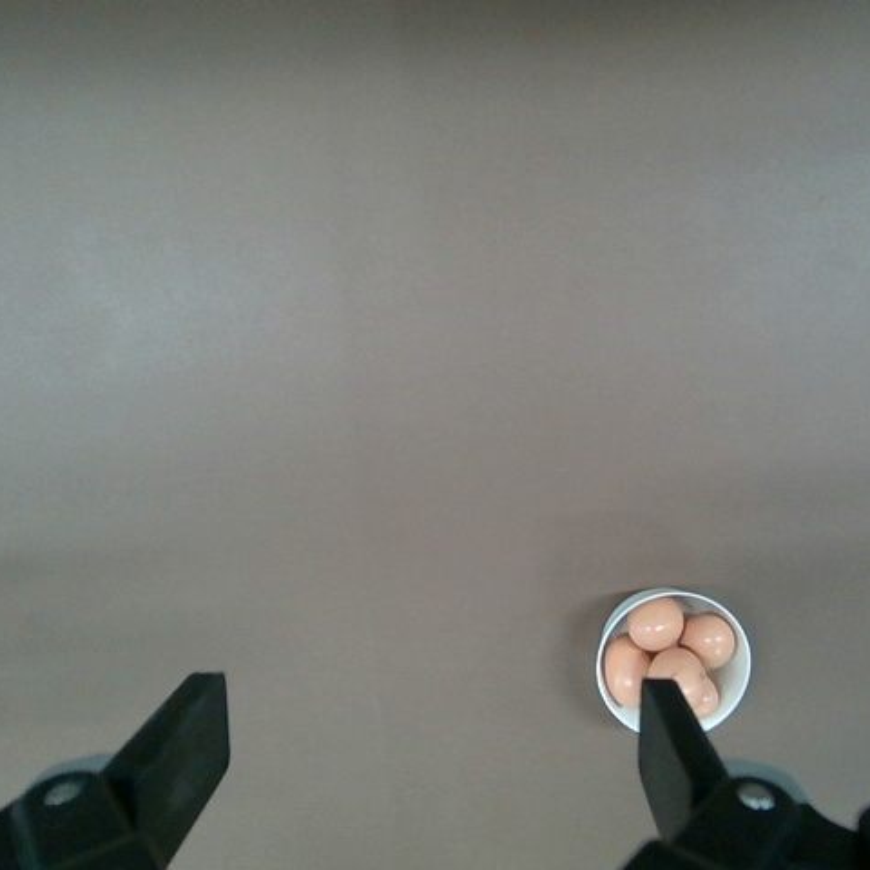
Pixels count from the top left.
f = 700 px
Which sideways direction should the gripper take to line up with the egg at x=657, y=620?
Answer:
right
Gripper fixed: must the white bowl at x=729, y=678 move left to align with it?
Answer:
yep
